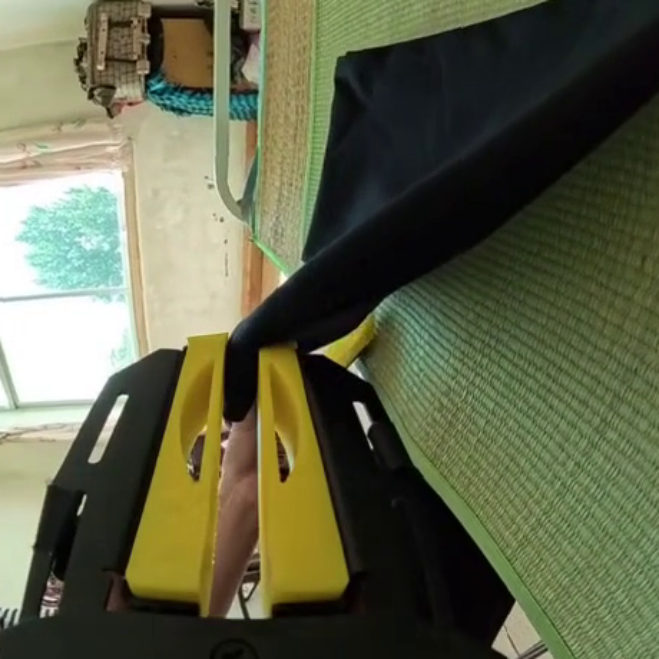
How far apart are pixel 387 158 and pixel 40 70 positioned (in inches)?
121.57

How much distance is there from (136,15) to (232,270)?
205.4 cm

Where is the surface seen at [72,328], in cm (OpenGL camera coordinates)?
(-230.3, 3.2, -312.9)

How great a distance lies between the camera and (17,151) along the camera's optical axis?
6.993ft

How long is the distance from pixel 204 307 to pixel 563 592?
11.107ft

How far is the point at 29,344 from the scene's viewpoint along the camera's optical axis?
305.5 cm

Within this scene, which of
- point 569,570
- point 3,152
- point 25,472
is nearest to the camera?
point 569,570

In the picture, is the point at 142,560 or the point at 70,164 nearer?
the point at 142,560

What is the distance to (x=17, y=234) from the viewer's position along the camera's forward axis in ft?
8.407

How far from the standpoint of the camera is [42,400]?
3.360m

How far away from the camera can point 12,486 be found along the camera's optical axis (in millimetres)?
3131

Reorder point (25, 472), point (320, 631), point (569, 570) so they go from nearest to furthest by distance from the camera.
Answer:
point (320, 631) < point (569, 570) < point (25, 472)

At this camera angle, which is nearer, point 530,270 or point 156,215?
point 530,270

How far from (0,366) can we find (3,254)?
46.80 inches

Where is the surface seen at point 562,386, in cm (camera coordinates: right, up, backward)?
(11.3, -2.5, -17.9)

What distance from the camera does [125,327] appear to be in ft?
10.795

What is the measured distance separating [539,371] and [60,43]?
325.3cm

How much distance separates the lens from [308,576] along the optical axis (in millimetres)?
60

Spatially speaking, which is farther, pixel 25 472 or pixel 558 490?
pixel 25 472

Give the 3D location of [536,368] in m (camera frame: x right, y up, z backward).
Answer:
(0.105, -0.018, -0.193)

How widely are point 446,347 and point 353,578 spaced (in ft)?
0.680

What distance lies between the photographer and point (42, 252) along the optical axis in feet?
8.902

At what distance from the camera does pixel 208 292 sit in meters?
3.269
